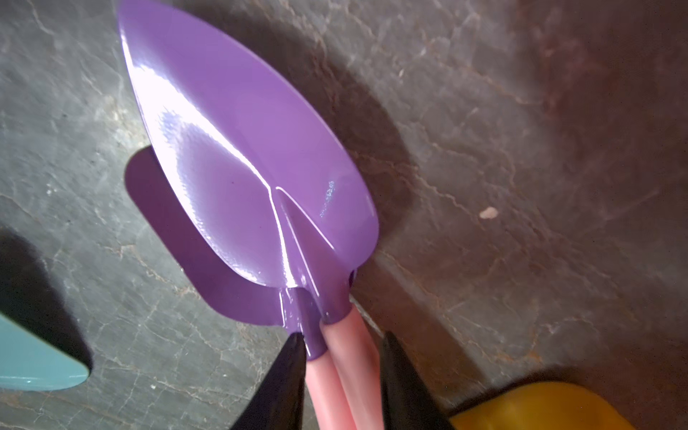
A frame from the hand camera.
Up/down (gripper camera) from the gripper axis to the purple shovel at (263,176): Up
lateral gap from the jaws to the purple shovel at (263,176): Left 3 cm
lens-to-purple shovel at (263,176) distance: 9 cm
